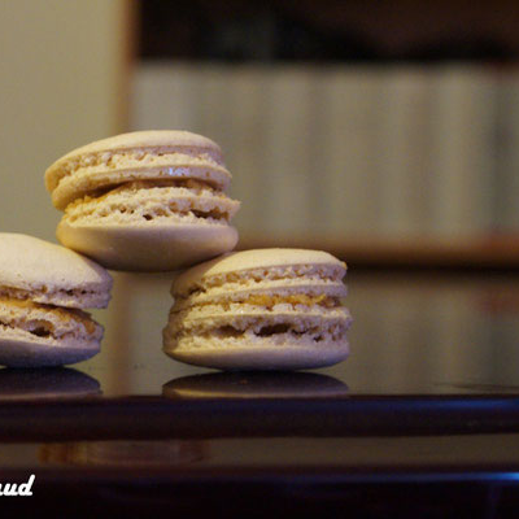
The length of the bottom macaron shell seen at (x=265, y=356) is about 1.5 inches.
